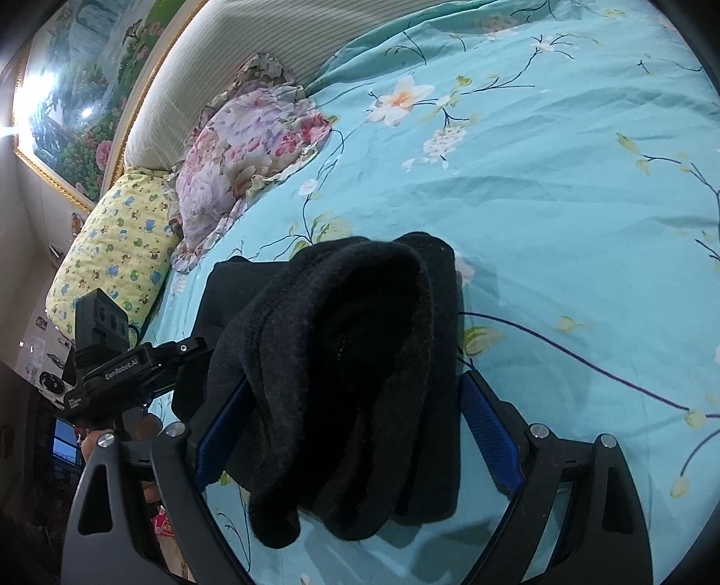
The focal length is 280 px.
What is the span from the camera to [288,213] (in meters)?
0.322

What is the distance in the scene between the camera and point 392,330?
0.335ft

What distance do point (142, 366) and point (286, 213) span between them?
24.2 cm

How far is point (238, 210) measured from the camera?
451mm

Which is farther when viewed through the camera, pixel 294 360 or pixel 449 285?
pixel 449 285

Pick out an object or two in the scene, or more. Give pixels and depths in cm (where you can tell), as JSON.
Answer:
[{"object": "pants", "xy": [341, 360]}, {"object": "striped headboard", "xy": [234, 59]}, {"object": "floral pillow", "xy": [243, 157], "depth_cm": 41.1}, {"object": "yellow printed pillow", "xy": [112, 251]}]

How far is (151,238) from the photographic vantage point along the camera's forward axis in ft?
1.762

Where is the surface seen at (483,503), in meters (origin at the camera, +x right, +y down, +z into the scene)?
(0.049, 0.080, 0.076)

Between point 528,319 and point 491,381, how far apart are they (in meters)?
0.031

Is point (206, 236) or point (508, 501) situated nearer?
point (508, 501)

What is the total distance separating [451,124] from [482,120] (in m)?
0.035

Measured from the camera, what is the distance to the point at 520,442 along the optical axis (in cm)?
6.3

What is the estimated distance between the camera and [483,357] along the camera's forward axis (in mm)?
110

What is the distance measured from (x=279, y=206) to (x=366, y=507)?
352 mm

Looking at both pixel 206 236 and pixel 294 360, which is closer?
pixel 294 360

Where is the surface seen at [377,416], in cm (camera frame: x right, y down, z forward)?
(0.8, 4.5, 9.6)

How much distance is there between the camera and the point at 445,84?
24.1cm

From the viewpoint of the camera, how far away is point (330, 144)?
0.351 meters
